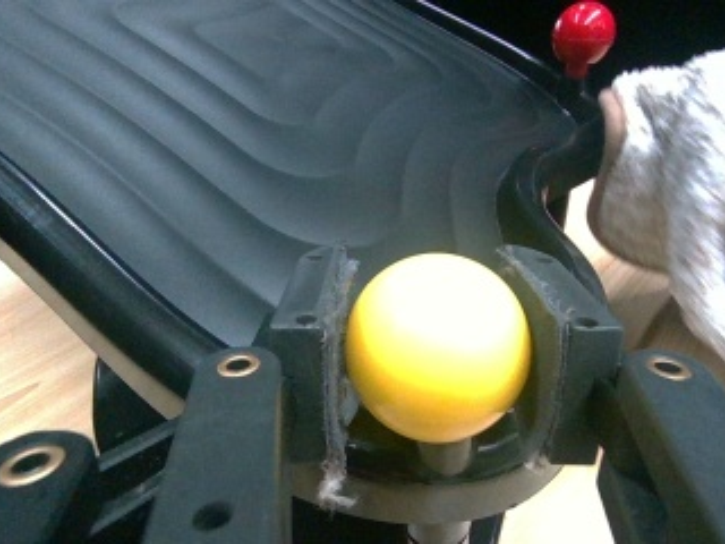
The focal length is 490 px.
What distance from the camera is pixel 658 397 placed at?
63mm

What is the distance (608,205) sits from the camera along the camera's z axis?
221 millimetres

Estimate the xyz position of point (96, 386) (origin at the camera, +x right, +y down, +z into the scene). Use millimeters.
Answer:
(-141, 61, 265)

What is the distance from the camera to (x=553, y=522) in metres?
0.187

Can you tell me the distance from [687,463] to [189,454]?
5.6 cm

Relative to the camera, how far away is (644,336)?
0.265 metres

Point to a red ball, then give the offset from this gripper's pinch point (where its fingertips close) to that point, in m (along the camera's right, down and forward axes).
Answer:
(583, 28), offset (0.131, -0.161, 0.204)

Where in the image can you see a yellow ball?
(438, 341)

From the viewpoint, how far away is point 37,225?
119 millimetres

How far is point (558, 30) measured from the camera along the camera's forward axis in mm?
327

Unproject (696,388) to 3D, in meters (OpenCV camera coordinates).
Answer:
(0.045, 0.016, 0.065)

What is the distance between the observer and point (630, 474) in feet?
0.218

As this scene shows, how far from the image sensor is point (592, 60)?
32.7 cm

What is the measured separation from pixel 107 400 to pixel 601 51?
0.368 m

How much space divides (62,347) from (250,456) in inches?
11.54
